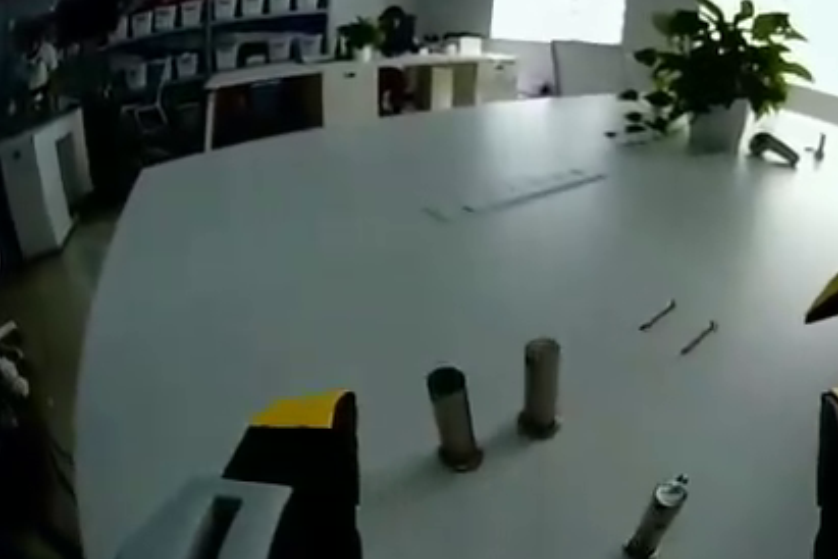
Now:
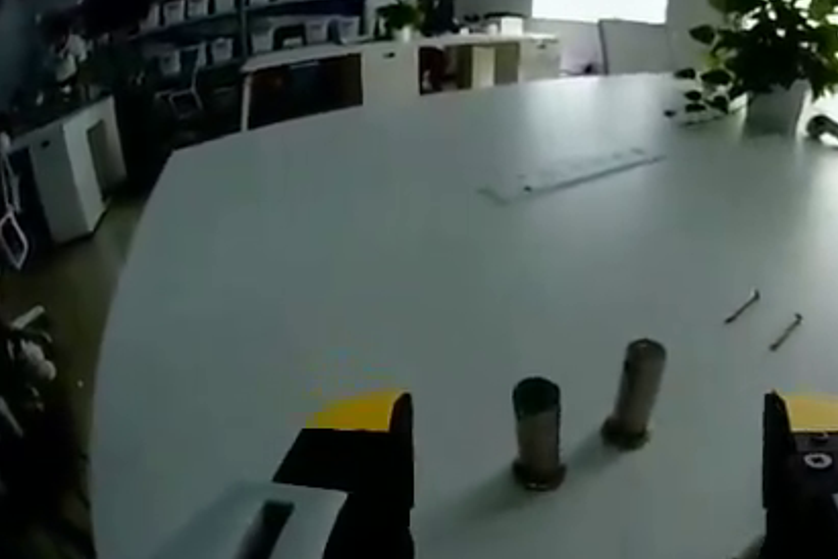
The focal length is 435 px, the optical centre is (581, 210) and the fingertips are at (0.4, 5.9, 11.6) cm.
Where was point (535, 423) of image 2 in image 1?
[447, 405]
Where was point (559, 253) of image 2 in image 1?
[499, 269]
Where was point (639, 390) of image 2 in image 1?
[541, 384]
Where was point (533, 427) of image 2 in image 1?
[446, 409]
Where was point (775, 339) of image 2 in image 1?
[687, 344]
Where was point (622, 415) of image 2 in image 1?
[531, 407]
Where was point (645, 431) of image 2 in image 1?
[554, 422]
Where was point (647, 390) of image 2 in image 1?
[548, 384]
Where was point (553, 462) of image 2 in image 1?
[469, 444]
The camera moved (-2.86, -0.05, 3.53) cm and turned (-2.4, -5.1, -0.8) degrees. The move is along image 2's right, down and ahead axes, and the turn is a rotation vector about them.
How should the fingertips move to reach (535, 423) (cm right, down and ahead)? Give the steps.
Match in image 1: (447, 405)
Lens distortion: too large to triangulate
Depth by eye ≈ 15.6 cm
Right of the camera ≈ -1.8 cm
Down from the camera ≈ 8.4 cm
From the fingertips = (right, down, depth) − fingertips = (-1.8, 8.4, 15.6) − (0.4, 5.9, 11.6) = (-2.2, 2.5, 4.0) cm
Between the fingers? no
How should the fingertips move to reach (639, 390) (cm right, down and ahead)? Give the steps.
Match in image 1: (541, 384)
Lens distortion: too large to triangulate
Depth by eye ≈ 18.6 cm
Right of the camera ≈ 2.6 cm
Down from the camera ≈ 8.3 cm
From the fingertips = (right, down, depth) − fingertips = (2.6, 8.3, 18.6) − (0.4, 5.9, 11.6) = (2.2, 2.4, 7.0) cm
Between the fingers? no
